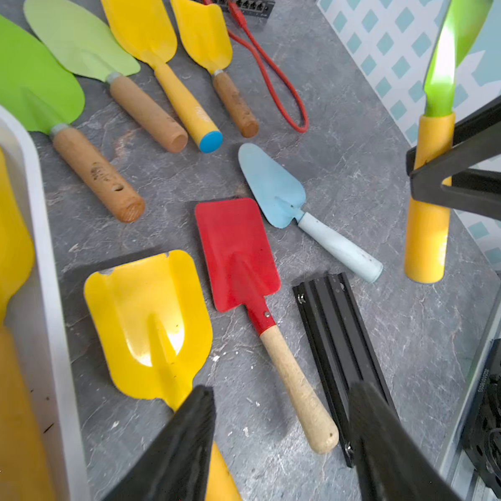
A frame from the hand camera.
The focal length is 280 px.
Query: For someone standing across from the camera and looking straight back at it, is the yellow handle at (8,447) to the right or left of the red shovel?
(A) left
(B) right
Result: B
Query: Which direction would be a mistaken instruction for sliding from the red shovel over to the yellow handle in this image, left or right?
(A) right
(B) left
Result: A
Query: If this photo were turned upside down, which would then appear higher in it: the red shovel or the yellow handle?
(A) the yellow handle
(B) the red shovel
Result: A
